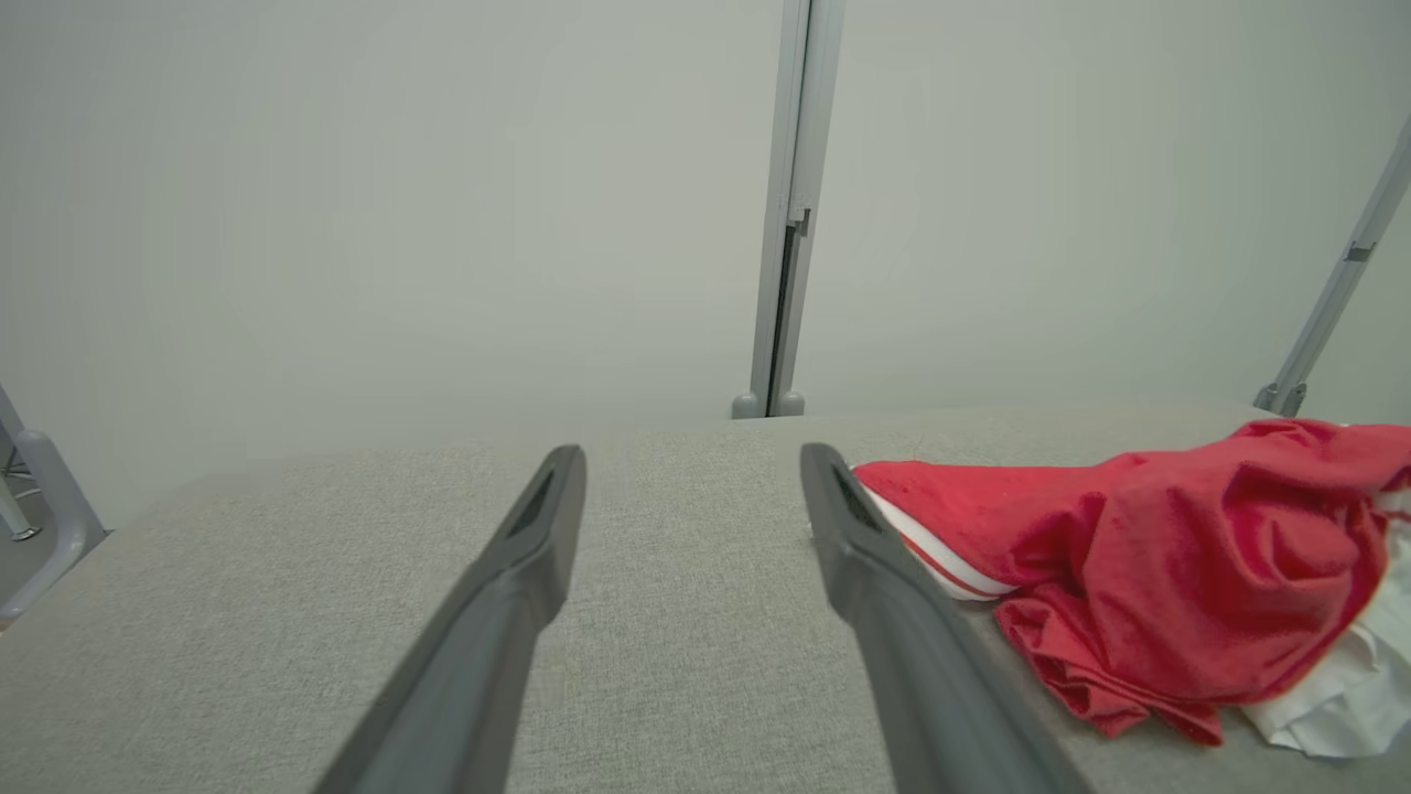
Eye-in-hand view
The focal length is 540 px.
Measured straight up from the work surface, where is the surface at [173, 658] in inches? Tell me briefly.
Relative to the work surface, the height of the surface at [173, 658] is 0.0 in.
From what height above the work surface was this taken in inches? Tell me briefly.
The camera is 8.4 in above the work surface.
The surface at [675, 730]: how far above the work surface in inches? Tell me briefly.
Relative to the work surface, the height of the surface at [675, 730] is 0.0 in.
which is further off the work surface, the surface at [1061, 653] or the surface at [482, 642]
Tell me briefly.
The one that's higher is the surface at [482, 642].
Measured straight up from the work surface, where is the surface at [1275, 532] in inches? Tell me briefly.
Relative to the work surface, the height of the surface at [1275, 532] is 3.5 in.
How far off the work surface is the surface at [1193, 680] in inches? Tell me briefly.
The surface at [1193, 680] is 1.3 in above the work surface.
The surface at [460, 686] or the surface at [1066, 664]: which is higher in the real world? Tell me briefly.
Of the surface at [460, 686] and the surface at [1066, 664], the surface at [460, 686] is higher.
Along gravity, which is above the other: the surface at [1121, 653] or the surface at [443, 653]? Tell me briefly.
The one that's higher is the surface at [443, 653].
